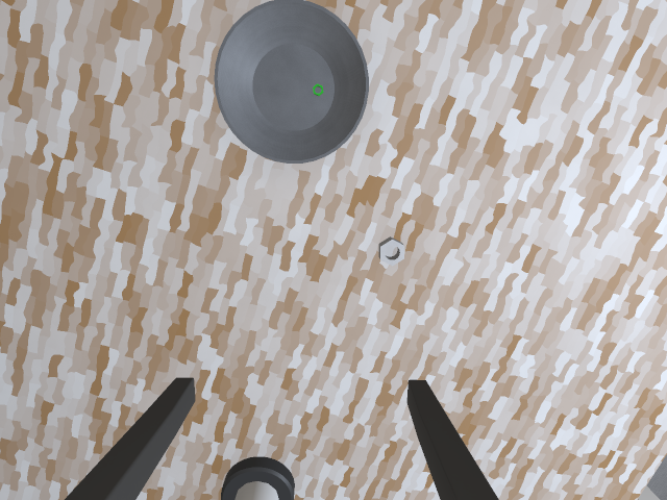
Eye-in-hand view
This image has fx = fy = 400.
| sideways and up-down TCP shift to the plate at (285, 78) | 3.4 centimeters to the left / 15.9 centimeters up |
| fingertip distance (the surface at (141, 53)) | 37.6 centimeters |
| required vertical fingertip shift to the surface at (119, 75), wrist frame | 16.1 centimeters up |
| wrist-cam fingertip alignment to the surface at (191, 429) | 16.2 centimeters to the left / 23.9 centimeters down |
| the nut at (391, 258) lateral side vs the fingertips | Right |
| end effector approach offset of the nut at (391, 258) | 28.5 centimeters |
| the surface at (119, 75) side relative to gripper (left/right) | Left |
| the plate approach depth from fingertips | 28.3 centimeters |
